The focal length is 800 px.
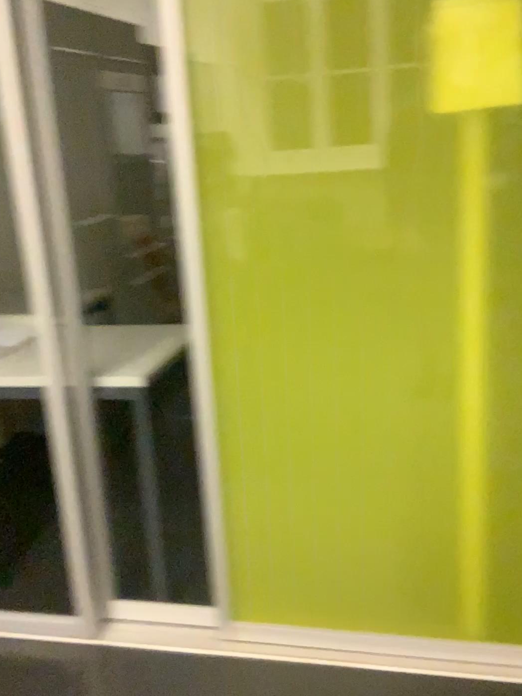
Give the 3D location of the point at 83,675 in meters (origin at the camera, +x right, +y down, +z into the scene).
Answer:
(-0.46, 0.86, 2.11)

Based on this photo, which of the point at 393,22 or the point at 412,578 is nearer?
the point at 393,22

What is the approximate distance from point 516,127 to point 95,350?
1214 mm

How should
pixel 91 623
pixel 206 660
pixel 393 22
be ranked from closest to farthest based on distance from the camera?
pixel 393 22
pixel 206 660
pixel 91 623

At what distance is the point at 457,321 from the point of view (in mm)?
1864

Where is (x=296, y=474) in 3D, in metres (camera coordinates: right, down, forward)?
(0.09, 0.32, 2.06)

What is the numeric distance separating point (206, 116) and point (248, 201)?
0.72ft

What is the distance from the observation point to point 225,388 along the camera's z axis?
2.02 m

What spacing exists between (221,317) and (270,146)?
0.43 metres

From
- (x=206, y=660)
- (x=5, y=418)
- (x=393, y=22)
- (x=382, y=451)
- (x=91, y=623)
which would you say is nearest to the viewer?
(x=393, y=22)

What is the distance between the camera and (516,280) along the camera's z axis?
1.81 metres

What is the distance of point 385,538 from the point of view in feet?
6.75

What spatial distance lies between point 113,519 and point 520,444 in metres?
1.59

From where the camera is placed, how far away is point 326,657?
2107 millimetres

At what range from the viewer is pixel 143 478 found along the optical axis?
3.02m

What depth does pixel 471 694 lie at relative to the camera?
197cm

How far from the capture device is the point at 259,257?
1.93 metres

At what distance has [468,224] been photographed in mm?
1796

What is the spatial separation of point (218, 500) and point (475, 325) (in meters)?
0.80

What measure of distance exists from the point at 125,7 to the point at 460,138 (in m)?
0.81

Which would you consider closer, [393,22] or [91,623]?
[393,22]

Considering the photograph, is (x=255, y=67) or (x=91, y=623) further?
(x=91, y=623)

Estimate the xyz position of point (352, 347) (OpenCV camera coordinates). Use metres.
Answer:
(0.22, 0.00, 1.94)
